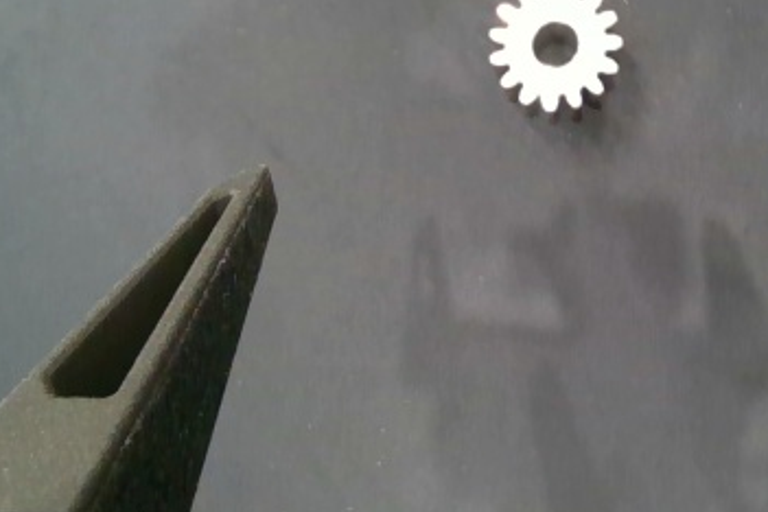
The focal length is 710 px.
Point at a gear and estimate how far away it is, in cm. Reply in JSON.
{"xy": [556, 14], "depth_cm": 24.0}
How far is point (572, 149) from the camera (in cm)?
25.3
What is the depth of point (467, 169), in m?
0.26
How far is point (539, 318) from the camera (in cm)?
25.7
